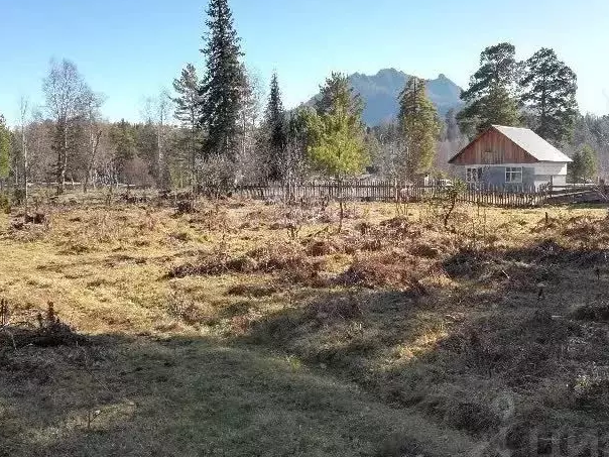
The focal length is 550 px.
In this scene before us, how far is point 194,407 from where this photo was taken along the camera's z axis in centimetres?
624

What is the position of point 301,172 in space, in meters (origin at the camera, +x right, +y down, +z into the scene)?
(-0.16, -3.70, 36.02)

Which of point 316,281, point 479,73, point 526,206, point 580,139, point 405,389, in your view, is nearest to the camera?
point 405,389

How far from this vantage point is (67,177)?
59.7 m

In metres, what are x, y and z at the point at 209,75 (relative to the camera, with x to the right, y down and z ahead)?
(-6.86, -11.07, 39.65)

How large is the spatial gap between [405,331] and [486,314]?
1782 millimetres

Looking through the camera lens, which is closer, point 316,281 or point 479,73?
point 316,281

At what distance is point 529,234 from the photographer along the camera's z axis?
18.3 m

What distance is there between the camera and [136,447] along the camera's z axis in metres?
5.08

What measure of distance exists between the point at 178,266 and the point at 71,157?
46.8 m

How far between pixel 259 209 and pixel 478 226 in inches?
408

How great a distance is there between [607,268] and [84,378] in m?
11.3

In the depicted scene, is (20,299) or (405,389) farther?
(20,299)

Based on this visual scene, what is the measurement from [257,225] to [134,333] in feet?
40.1

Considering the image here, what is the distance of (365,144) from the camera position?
48.8 meters

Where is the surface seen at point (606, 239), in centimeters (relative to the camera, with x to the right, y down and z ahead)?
(851, 30, 1564)

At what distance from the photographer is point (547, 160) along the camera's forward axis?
133 ft

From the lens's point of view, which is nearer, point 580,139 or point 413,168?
point 413,168

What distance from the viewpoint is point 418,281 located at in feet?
37.3

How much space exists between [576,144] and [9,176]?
209ft

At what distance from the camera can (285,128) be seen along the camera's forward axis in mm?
46480

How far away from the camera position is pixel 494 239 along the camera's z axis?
16.6 m

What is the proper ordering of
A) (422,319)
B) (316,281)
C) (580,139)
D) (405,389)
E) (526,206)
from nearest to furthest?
1. (405,389)
2. (422,319)
3. (316,281)
4. (526,206)
5. (580,139)
